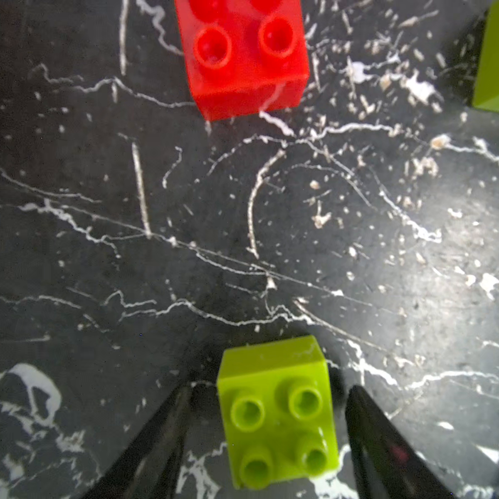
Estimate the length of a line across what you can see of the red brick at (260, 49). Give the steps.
True size ≈ 3.1 cm
Endpoints: (185, 61), (305, 43)
Size in the image = √((305 − 185)² + (61 − 43)²) = 121 px
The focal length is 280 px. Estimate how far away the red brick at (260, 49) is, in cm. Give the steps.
Depth = focal length × true size ÷ size in the image = 280 × 3.1 ÷ 121 = 7.2 cm
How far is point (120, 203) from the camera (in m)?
0.091
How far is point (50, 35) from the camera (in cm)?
8.6
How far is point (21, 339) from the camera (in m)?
0.093
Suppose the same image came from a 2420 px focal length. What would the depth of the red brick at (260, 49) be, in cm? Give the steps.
Depth = focal length × true size ÷ size in the image = 2420 × 3.1 ÷ 121 = 62.0 cm
